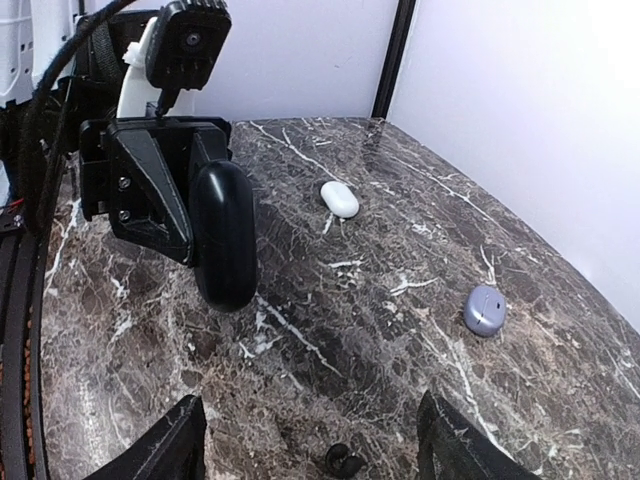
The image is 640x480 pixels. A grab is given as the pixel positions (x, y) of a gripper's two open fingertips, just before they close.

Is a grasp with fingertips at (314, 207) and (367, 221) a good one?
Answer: No

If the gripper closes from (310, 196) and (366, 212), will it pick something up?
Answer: Yes

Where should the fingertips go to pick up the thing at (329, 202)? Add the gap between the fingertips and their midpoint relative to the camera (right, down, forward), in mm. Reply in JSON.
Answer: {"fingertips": [[313, 197], [363, 210]], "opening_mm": 70, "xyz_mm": [37, -49, 453]}

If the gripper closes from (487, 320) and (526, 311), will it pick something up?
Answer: No

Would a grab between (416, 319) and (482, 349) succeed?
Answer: No

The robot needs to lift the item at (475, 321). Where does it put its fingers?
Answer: [[455, 296], [505, 335]]

